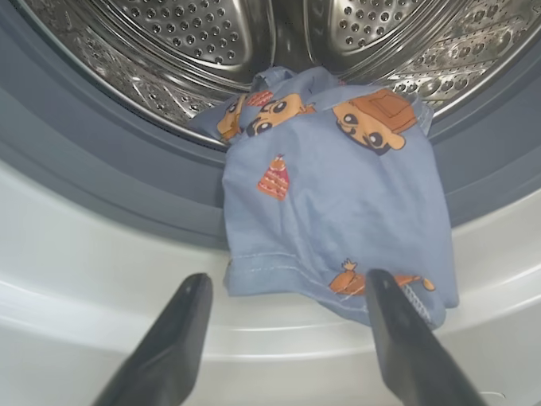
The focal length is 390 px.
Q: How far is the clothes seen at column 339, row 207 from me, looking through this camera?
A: Roughly 0.170 m from the viewpoint.
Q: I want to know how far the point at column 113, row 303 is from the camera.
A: The point at column 113, row 303 sits about 0.209 m away.
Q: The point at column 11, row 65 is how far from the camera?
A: Depth: 0.154 m.
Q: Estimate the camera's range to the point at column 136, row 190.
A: 0.168 m.
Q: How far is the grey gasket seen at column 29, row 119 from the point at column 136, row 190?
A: It's about 0.046 m.
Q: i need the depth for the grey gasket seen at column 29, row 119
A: 0.147 m from the camera.
